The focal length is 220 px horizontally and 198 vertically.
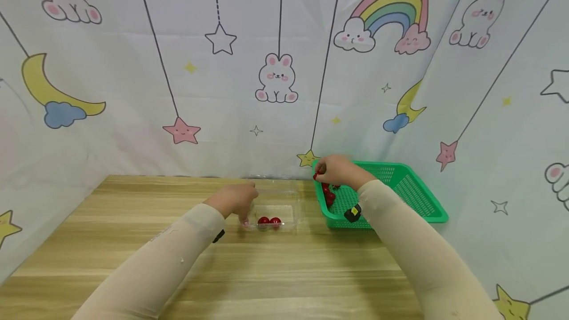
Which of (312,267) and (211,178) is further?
(211,178)

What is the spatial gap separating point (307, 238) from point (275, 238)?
0.090 m

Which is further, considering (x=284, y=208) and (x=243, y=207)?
(x=284, y=208)

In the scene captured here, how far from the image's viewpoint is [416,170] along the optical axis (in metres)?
0.718

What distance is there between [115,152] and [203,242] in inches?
20.33

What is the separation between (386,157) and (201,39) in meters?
0.674

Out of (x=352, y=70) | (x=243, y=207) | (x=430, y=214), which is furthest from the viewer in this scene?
(x=430, y=214)

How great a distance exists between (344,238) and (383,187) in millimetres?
248

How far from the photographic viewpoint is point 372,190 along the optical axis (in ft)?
1.471

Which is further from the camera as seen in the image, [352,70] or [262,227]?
[262,227]

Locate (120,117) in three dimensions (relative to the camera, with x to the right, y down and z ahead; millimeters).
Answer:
(-470, -132, 609)

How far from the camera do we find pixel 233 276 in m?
0.497

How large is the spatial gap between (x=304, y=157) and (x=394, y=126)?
305 millimetres

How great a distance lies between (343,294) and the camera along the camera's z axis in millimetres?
470

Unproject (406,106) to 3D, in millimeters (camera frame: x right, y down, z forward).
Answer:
(350, -176, 644)

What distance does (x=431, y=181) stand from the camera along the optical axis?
65.5cm

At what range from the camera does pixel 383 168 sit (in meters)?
0.764

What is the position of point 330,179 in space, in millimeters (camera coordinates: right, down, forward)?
(107, 56, 546)

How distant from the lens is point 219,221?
43.1 cm

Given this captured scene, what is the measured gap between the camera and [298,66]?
0.556 metres

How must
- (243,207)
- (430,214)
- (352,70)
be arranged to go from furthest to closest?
(430,214)
(352,70)
(243,207)

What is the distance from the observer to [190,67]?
53.3cm

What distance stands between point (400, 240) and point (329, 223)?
0.252 meters
